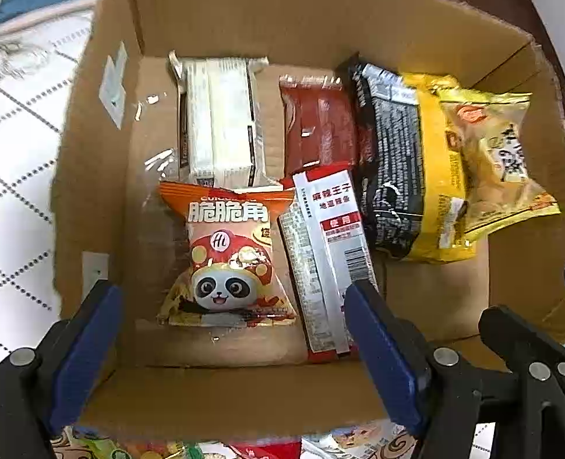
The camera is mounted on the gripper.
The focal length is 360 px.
Q: Checking: how far is the white pack @ (221,119) from the dark red pack @ (317,124)? (Unit: m) Format: JSON
A: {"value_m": 0.080}
Q: Depth check: which is nearer the camera, the red-white strip pack @ (325,253) or the spot at (365,325)? Format: JSON
A: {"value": "spot at (365,325)"}
Q: Tell me the depth offset from the open cardboard box @ (89,165) to the dark red pack @ (317,124). (Unit: m) Format: JSON
A: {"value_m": 0.102}
